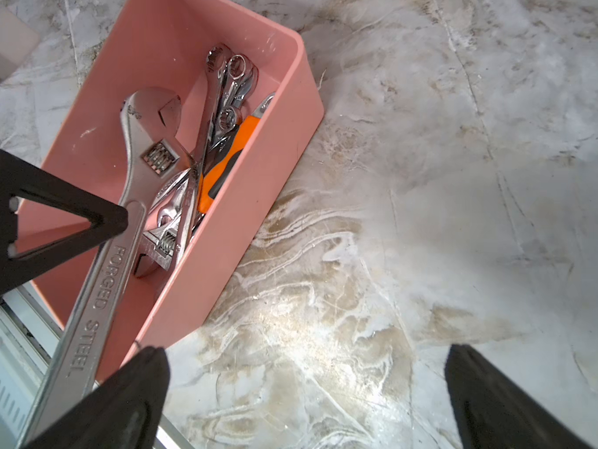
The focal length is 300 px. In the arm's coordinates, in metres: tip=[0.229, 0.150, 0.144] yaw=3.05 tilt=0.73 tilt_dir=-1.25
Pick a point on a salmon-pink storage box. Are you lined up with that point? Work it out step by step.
Salmon-pink storage box: pixel (249, 204)
Going straight down, the gripper lands at: (371, 301)
Offset right in the picture ≈ -0.076 m
Offset up in the picture ≈ 0.063 m
Picture right, in the arm's axes = (cos(yaw), sin(yaw)) = (cos(3.05), sin(3.05)) = (-0.996, 0.091)
Picture up, in the arm's axes = (-sin(yaw), cos(yaw)) = (-0.091, -0.996)
Move = offset right × picture right + offset up × picture up = -0.076 × (-0.996, 0.091) + 0.063 × (-0.091, -0.996) = (0.070, -0.070) m
Target = tip + move = (0.229, 0.150) + (0.070, -0.070) = (0.299, 0.080) m
Length of the move = √(0.070² + (-0.070)²) = 0.099 m
Lined up (within 0.02 m)? 0.099 ≥ 0.02, so no
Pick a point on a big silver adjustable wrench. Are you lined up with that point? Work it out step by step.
Big silver adjustable wrench: pixel (107, 281)
Going straight down, the gripper lands at: (371, 301)
Offset right in the picture ≈ -0.150 m
Offset up in the picture ≈ 0.014 m
Picture right, in the arm's axes = (cos(yaw), sin(yaw)) = (cos(3.05), sin(3.05)) = (-0.996, 0.091)
Picture up, in the arm's axes = (-sin(yaw), cos(yaw)) = (-0.091, -0.996)
Move = offset right × picture right + offset up × picture up = -0.150 × (-0.996, 0.091) + 0.014 × (-0.091, -0.996) = (0.148, -0.028) m
Target = tip + move = (0.229, 0.150) + (0.148, -0.028) = (0.377, 0.122) m
Length of the move = √(0.148² + (-0.028)²) = 0.151 m
Lined up (within 0.02 m)? 0.151 ≥ 0.02, so no
